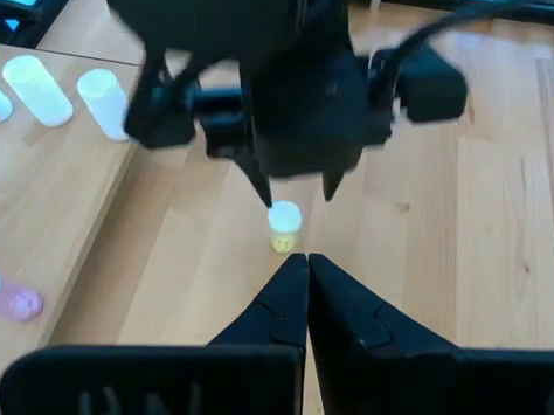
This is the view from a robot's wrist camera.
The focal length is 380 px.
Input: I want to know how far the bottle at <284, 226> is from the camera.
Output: 0.301 metres
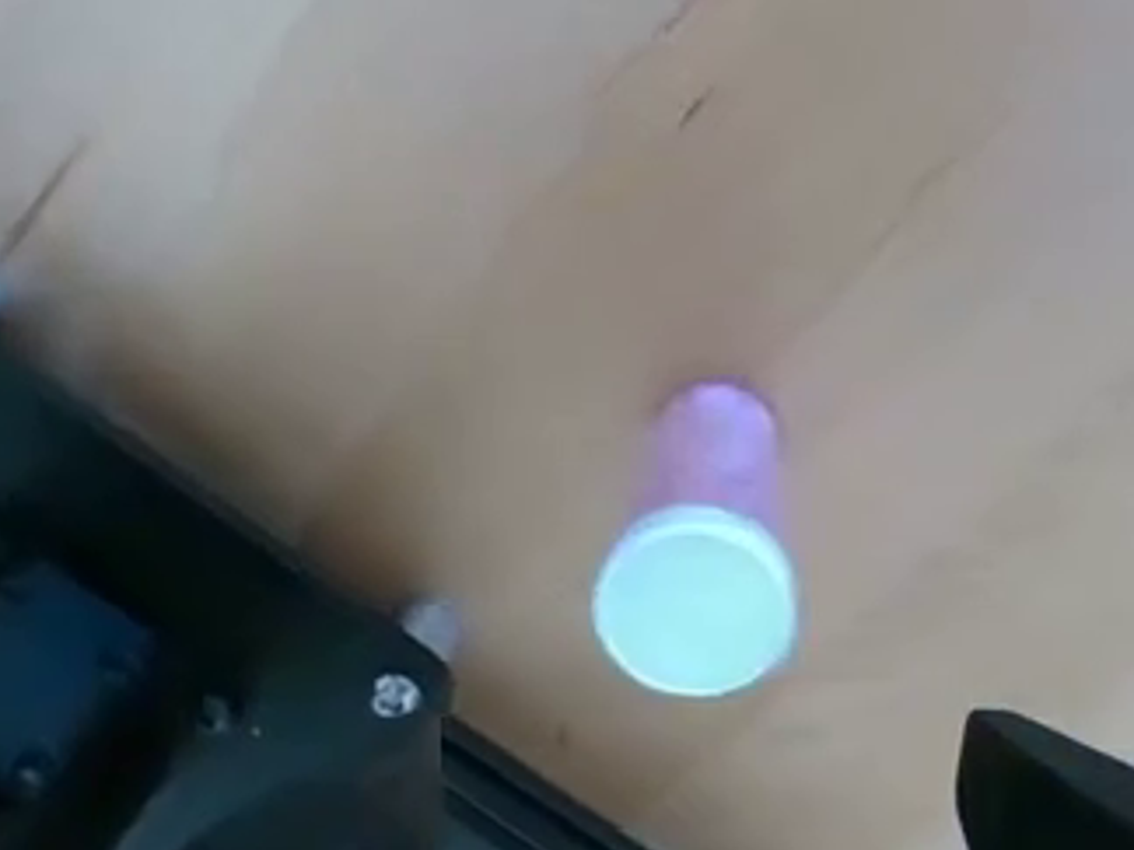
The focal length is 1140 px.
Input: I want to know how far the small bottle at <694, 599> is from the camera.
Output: 0.155 metres
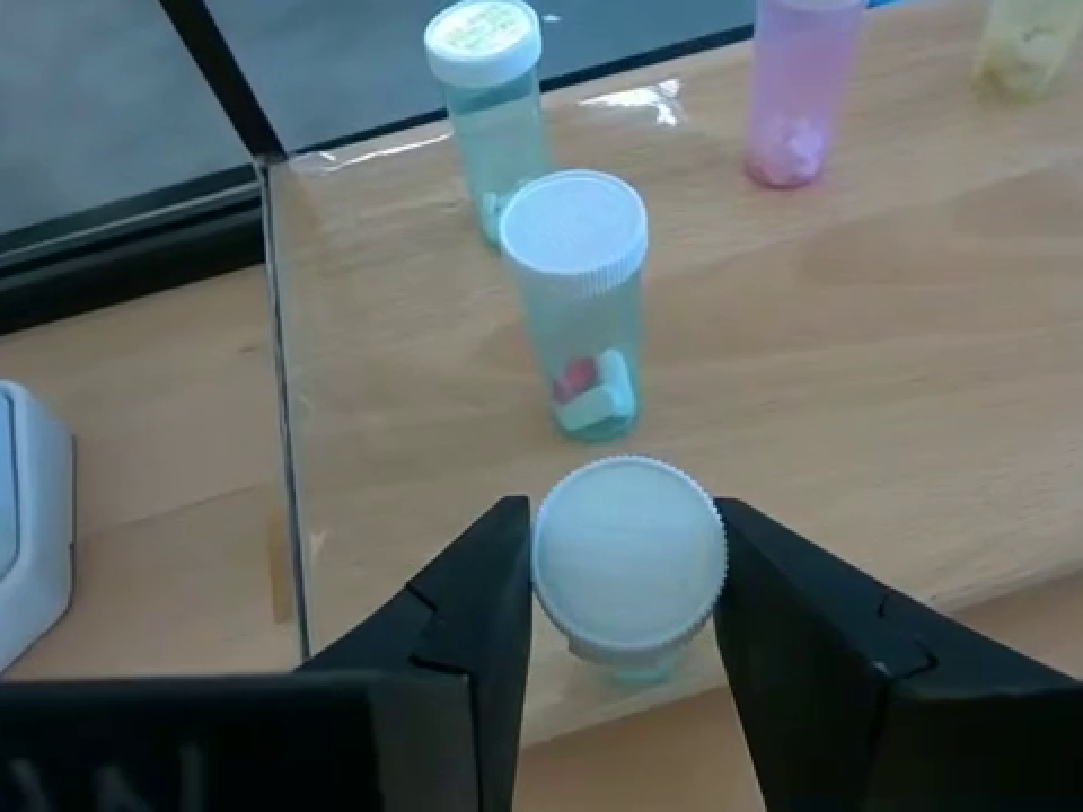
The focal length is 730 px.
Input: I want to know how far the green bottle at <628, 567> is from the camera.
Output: 0.097 metres
